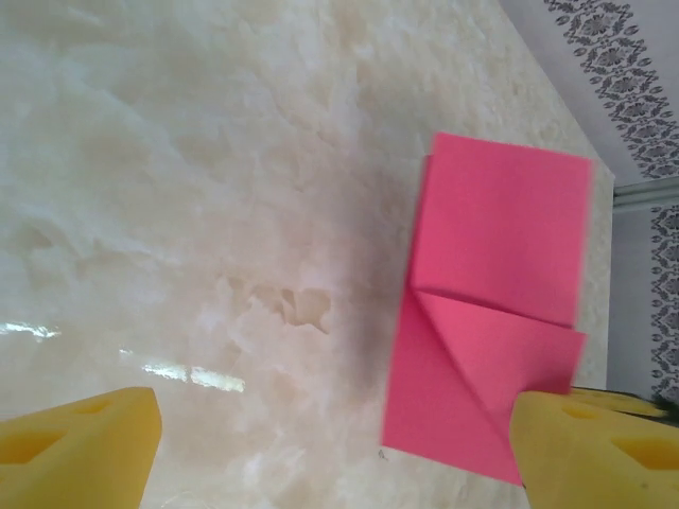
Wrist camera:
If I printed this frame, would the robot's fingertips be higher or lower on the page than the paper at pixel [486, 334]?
lower
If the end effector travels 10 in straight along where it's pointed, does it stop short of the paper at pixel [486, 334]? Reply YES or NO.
NO
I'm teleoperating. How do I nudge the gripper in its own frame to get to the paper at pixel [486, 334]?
3.0 in to the right; 2.2 in down; 4.1 in forward
